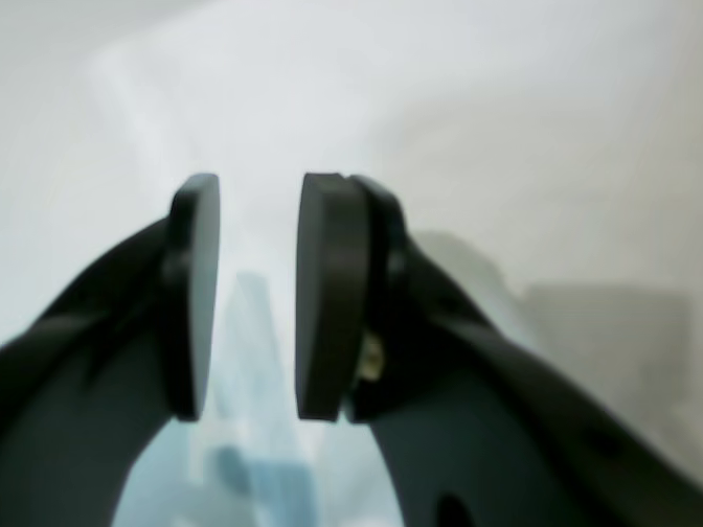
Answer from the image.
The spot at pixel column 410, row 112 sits 19.1 cm from the camera.
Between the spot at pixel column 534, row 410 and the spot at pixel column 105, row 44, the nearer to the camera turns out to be the spot at pixel column 534, row 410.
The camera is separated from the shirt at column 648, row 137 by 19.3 cm.
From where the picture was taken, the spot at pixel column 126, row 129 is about 18.9 cm away.
